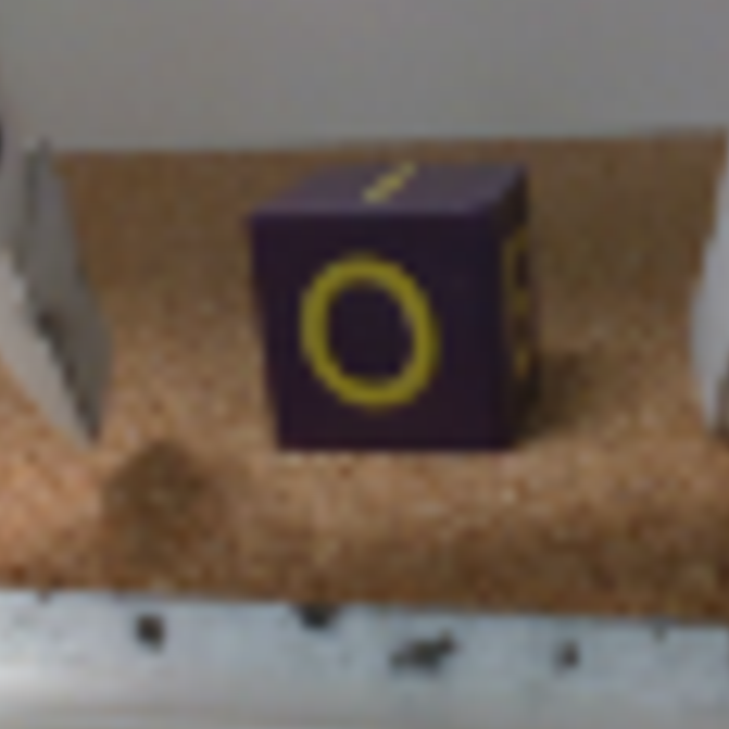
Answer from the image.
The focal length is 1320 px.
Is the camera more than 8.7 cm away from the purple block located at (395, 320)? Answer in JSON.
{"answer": true}
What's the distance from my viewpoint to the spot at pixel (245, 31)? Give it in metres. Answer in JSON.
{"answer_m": 0.468}
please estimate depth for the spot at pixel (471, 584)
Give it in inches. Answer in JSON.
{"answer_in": 6.0}
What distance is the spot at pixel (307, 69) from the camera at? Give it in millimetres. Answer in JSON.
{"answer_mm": 467}
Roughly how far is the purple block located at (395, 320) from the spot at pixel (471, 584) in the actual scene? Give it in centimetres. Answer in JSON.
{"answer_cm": 4.5}
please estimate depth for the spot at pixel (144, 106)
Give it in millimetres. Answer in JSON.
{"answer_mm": 486}
